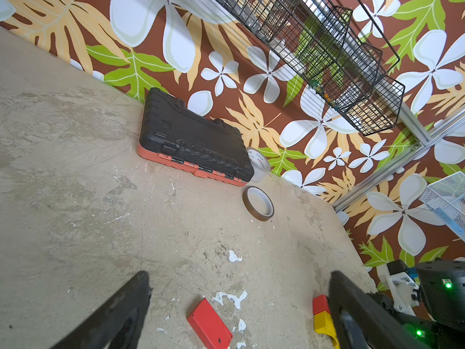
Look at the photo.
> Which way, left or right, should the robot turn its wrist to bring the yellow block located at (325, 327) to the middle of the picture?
Right
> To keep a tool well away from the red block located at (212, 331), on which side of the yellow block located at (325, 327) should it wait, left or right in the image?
Right
